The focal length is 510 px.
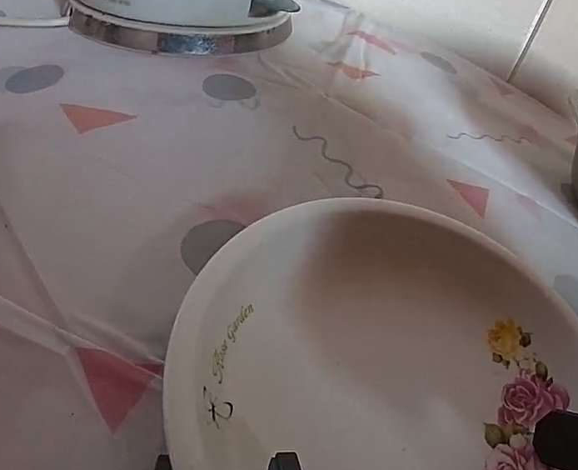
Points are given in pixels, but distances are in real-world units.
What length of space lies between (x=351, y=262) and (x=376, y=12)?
30.9 cm

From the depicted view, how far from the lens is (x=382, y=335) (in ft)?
0.545

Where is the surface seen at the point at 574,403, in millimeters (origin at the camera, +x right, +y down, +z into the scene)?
(105, 55, 157)

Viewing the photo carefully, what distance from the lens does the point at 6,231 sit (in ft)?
0.529

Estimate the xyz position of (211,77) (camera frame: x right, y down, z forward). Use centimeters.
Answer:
(-3.9, -8.6, 26.6)

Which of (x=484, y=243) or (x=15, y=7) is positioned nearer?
(x=484, y=243)

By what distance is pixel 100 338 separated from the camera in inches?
5.59

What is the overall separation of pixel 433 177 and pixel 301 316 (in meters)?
0.130

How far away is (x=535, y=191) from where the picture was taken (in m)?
0.282

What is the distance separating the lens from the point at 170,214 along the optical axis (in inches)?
7.32

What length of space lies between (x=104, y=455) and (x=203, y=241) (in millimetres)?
85

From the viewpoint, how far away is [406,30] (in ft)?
1.329

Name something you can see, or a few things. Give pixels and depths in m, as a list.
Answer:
- rose plate (361, 353): 0.160 m

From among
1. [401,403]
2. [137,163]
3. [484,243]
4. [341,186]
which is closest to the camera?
[401,403]

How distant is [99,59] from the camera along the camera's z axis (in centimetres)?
25.9

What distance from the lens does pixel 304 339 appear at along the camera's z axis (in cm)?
15.5

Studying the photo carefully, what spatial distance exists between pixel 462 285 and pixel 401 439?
2.50 inches

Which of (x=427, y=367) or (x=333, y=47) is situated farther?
(x=333, y=47)
